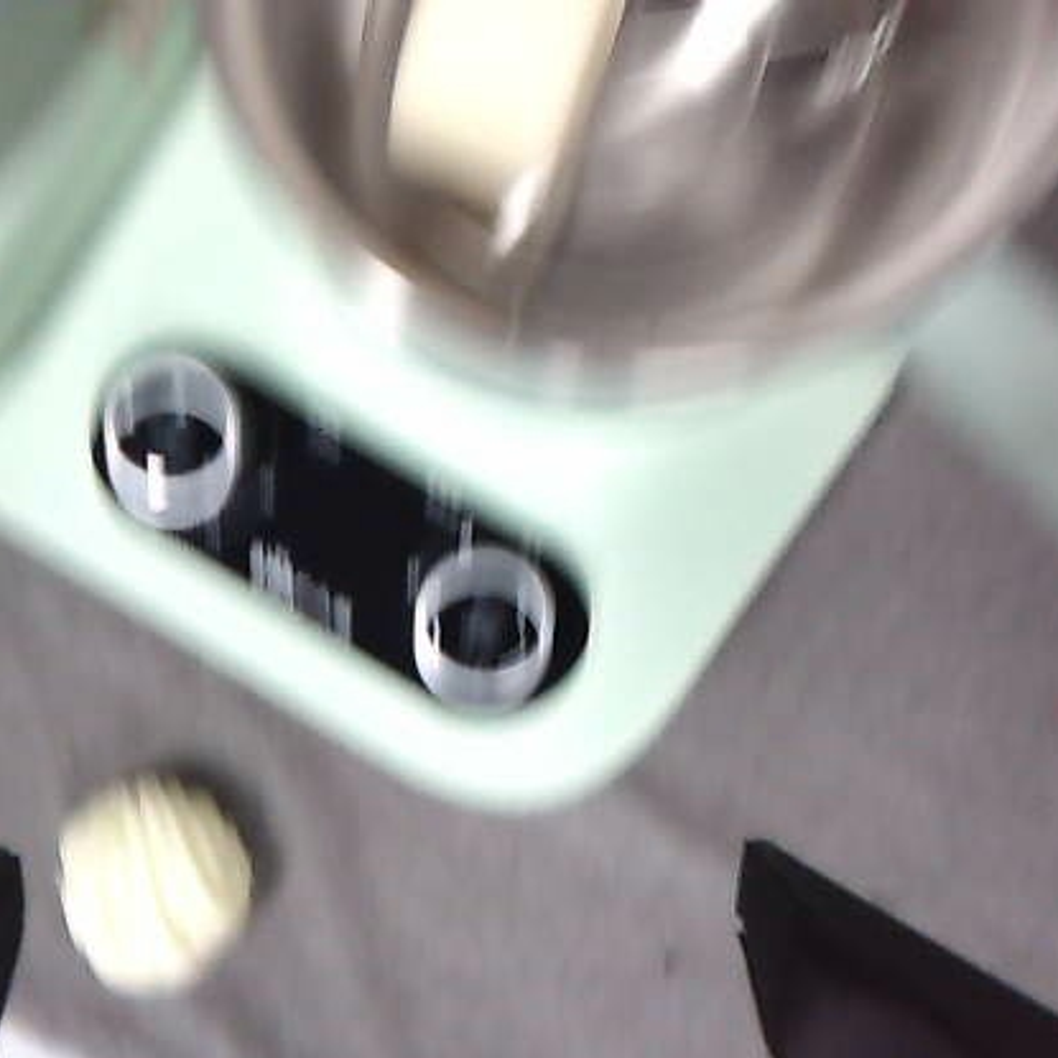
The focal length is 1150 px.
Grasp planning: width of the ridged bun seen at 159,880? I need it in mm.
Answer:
57 mm
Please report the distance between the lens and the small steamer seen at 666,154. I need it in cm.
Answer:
23.6 cm
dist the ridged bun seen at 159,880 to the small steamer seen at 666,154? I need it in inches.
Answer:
8.9 in
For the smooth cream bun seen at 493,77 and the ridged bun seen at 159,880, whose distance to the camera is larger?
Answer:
The ridged bun
